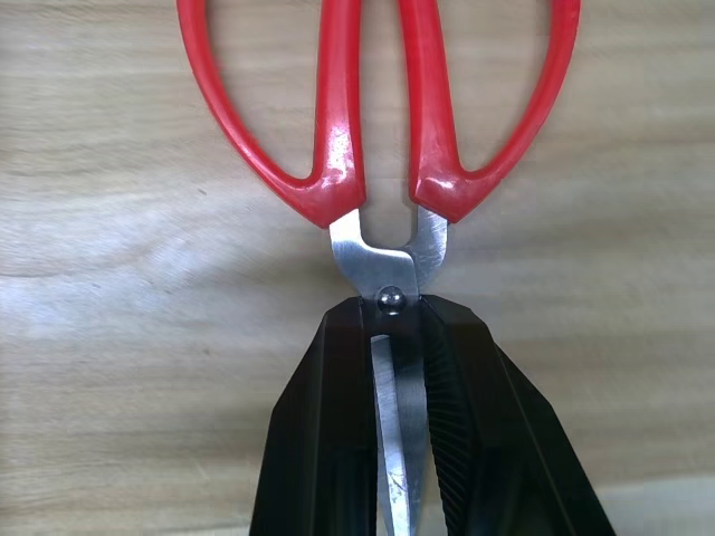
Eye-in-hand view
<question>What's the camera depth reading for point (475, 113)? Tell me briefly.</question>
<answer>Seen from the camera, point (475, 113) lies at a depth of 103mm.</answer>
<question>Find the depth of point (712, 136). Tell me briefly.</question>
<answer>From the lens, point (712, 136) is about 106mm away.</answer>
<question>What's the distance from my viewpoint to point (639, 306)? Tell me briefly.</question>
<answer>Point (639, 306) is at a depth of 110mm.</answer>
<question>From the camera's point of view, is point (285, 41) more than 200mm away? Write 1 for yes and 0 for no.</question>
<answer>0</answer>
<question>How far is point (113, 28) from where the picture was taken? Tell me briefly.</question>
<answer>The distance from the camera to point (113, 28) is 99mm.</answer>
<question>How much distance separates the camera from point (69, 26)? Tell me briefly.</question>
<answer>From where the picture was taken, point (69, 26) is about 98mm away.</answer>
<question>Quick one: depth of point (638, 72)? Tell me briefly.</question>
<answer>The camera is separated from point (638, 72) by 106mm.</answer>
